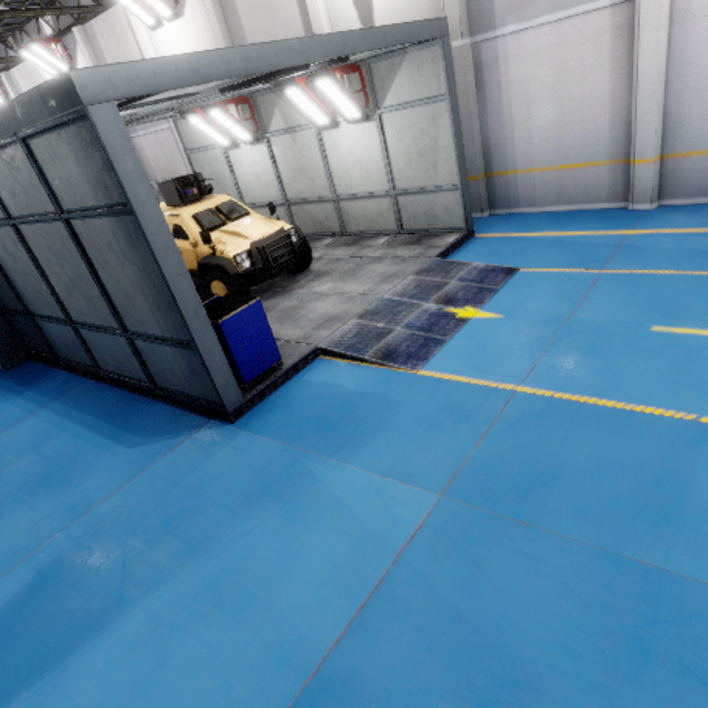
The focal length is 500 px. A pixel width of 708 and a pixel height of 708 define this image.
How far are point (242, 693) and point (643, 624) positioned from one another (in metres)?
3.07

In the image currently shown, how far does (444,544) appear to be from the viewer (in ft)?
14.8

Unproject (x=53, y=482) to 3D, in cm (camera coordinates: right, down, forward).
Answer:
(-423, 183, 720)

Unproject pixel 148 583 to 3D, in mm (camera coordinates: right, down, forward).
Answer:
(-2075, 2335, 5058)

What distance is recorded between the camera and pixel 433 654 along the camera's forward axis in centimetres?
366

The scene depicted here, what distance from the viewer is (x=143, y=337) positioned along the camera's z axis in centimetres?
767

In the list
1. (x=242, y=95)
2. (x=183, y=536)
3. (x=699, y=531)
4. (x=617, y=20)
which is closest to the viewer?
(x=699, y=531)

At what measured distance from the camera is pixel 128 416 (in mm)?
8386

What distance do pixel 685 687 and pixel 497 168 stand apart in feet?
39.9

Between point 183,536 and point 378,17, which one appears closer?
point 183,536

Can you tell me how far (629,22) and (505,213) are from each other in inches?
184

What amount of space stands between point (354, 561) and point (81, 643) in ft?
8.61

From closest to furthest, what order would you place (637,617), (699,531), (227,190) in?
(637,617) < (699,531) < (227,190)

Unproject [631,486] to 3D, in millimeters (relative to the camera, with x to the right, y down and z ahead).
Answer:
(2642, 1267, 4537)

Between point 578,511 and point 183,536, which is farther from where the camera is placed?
point 183,536

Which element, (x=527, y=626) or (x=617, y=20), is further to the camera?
(x=617, y=20)

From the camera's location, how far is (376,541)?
4763 mm

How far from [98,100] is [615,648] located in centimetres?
698

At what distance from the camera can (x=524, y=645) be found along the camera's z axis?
355 cm

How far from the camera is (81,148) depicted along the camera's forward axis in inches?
238

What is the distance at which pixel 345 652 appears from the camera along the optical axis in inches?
152

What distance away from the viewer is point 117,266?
7.08 m

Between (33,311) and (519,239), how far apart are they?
34.2 ft
